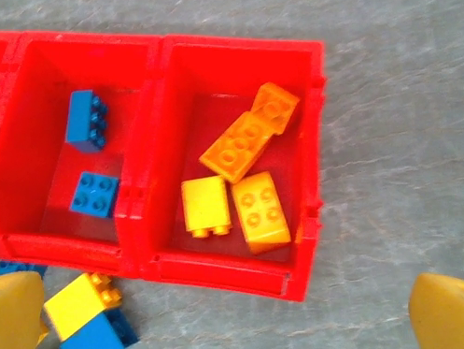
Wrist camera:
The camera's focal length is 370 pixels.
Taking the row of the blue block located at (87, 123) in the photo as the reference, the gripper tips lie below it.
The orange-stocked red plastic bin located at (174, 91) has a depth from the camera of 28.2 cm.
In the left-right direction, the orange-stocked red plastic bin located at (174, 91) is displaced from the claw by 4.1 cm to the left.
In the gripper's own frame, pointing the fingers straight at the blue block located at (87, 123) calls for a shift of 12.0 cm to the left and 4.2 cm down.
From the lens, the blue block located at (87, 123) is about 31.2 cm away.
